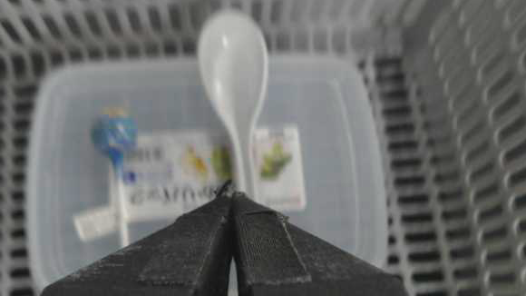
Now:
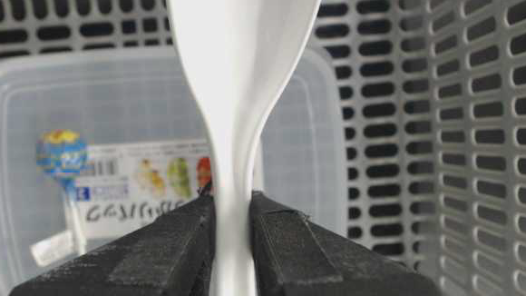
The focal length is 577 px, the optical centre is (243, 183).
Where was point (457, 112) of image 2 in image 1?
[478, 131]
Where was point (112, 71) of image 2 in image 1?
[164, 74]
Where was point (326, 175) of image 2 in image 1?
[362, 167]
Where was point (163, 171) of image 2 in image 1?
[207, 157]
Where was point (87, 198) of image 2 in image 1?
[133, 182]
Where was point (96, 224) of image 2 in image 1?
[140, 207]
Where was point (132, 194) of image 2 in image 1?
[176, 179]
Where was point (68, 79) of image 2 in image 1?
[124, 80]
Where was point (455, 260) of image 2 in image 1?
[498, 275]
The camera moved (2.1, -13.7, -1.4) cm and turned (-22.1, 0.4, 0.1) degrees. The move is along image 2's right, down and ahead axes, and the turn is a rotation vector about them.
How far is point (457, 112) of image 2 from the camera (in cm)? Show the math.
In image 1: (478, 131)
Lens distortion: small
With the camera's turn undone = (478, 131) rotated by (22.1, -0.4, -0.1) degrees = (501, -114)
Disparity in y = -114 - 112 = -226 px
Pixels from centre = -114 - 183 = -297 px
Depth = (focal length · move down - pixels from centre · move ahead) / disparity = (577 · (-13.7) - (-297) · (-1.4)) / (-226) = (-7904.9 - 415.8) / (-226) = -8320.7 / (-226) = 36.8 cm
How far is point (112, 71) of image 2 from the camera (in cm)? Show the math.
In image 1: (164, 74)
Lens distortion: small
With the camera's turn undone = (164, 74) rotated by (22.1, -0.4, -0.1) degrees = (146, -189)
Disparity in y = -189 - 71 = -260 px
Pixels from centre = -189 - 183 = -372 px
Depth = (focal length · move down - pixels from centre · move ahead) / disparity = (577 · (-13.7) - (-372) · (-1.4)) / (-260) = (-7904.9 - 520.8) / (-260) = -8425.7 / (-260) = 32.4 cm
